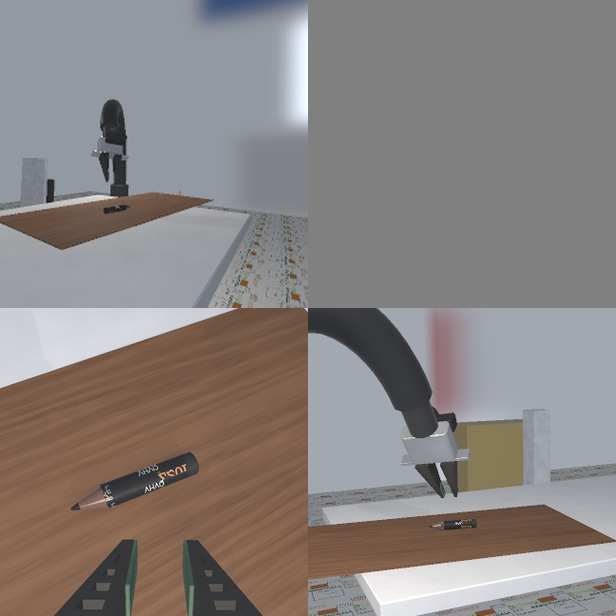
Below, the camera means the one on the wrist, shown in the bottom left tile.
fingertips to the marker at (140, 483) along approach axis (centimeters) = 7.8
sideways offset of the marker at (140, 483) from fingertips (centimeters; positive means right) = -1.3
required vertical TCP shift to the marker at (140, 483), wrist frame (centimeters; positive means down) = -0.4
